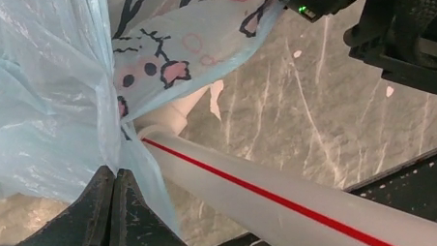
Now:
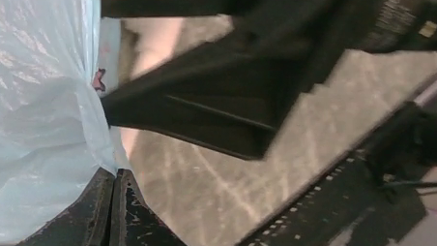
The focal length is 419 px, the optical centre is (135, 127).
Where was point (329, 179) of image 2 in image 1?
[430, 166]
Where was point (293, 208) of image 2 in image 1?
[383, 185]
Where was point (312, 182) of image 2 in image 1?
[412, 164]
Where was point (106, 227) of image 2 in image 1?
on the gripper
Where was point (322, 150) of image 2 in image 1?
[433, 131]
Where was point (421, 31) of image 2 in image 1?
moved
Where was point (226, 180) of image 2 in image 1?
[322, 132]
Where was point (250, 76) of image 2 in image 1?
moved
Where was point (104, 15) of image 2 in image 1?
moved
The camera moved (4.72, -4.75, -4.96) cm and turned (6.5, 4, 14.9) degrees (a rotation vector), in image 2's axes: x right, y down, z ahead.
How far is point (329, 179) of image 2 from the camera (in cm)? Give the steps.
In image 1: (430, 166)
Lens distortion: too large to triangulate
Depth by eye ≈ 47.2 cm
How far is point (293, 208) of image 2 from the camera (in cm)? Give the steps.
In image 1: (383, 185)
Lens distortion: small
Without the rotation = (383, 185) rotated by (-6.5, -4, -14.9) degrees = (361, 170)
Disparity in x = 361 - 293 = 68 px
Pixels from centre = 361 - 135 = 226 px
Depth = (focal length · move right - pixels from centre · move ahead) / disparity = (419 · 4.72 - 226 · (-4.96)) / 68 = (1977.68 - (-1120.96)) / 68 = 3098.64 / 68 = 45.6 cm
